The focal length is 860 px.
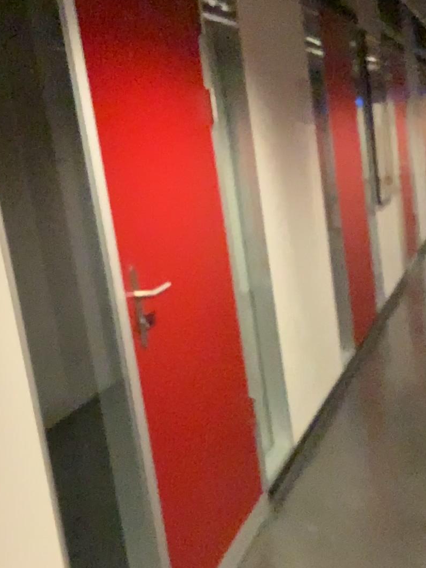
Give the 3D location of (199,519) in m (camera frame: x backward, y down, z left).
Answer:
(-2.66, 0.74, 0.04)

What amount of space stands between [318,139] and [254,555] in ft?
8.50

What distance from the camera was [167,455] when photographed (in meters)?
2.46

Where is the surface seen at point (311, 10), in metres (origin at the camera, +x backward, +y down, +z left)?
(-4.80, -1.49, -0.54)

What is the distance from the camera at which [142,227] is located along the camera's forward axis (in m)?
2.44

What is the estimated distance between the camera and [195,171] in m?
2.92

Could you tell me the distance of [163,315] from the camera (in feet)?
8.27

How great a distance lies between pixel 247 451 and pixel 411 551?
27.4 inches

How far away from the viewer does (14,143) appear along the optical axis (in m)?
3.89

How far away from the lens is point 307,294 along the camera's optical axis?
4.27 metres

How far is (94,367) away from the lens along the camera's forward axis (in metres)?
2.29

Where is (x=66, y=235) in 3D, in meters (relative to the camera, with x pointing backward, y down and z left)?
(-2.22, -0.12, 0.37)

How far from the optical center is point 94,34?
2.25m

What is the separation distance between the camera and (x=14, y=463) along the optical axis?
1716 mm
